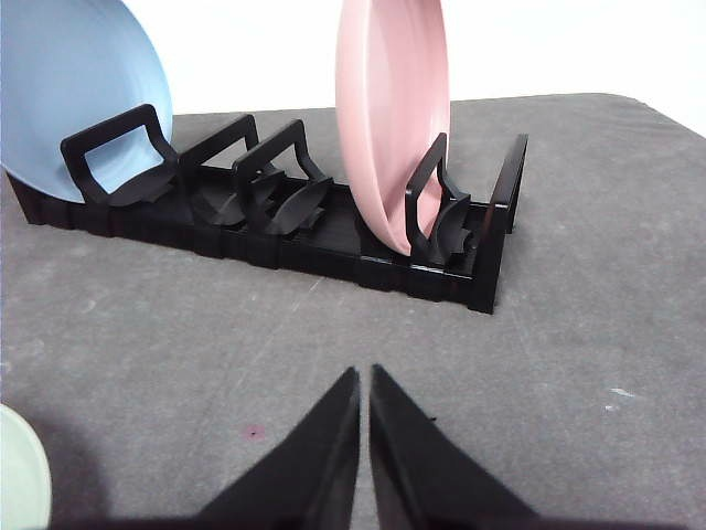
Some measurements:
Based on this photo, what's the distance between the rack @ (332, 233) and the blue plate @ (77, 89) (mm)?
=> Around 259 millimeters, point to point.
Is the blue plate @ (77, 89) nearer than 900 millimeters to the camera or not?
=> yes
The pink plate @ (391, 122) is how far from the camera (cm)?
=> Estimated at 35.6 centimeters.
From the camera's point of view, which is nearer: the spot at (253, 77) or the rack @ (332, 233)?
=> The nearer one is the rack @ (332, 233).
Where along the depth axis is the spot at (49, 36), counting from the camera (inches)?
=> About 16.2 inches from the camera.
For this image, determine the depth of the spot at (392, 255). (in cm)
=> 33.6 centimeters.
